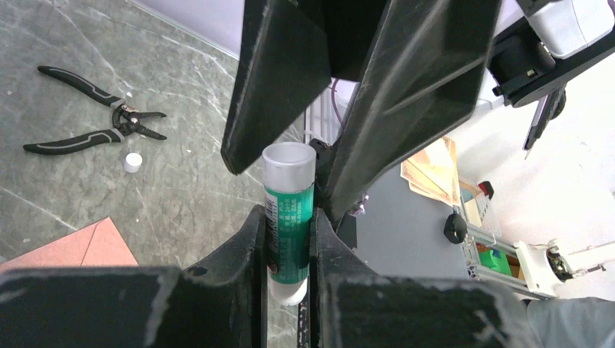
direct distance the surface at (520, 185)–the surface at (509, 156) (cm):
31
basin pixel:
Basin not visible
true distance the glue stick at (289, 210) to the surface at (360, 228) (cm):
54
